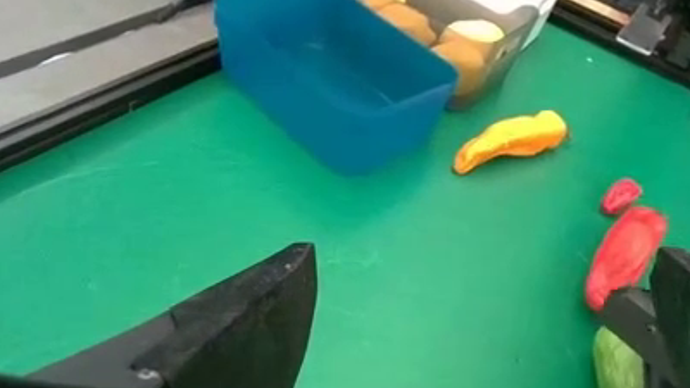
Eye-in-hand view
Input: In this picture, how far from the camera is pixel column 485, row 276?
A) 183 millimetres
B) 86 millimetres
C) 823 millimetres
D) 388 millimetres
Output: D) 388 millimetres
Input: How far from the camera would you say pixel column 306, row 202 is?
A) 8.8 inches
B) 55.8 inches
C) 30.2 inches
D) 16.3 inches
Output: D) 16.3 inches
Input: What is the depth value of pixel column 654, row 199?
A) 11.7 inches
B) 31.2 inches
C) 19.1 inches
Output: C) 19.1 inches
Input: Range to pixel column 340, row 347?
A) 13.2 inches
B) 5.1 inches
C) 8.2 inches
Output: A) 13.2 inches
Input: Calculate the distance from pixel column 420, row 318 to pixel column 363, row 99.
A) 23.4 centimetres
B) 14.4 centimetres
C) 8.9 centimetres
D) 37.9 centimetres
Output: A) 23.4 centimetres
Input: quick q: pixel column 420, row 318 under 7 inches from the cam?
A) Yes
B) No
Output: B) No
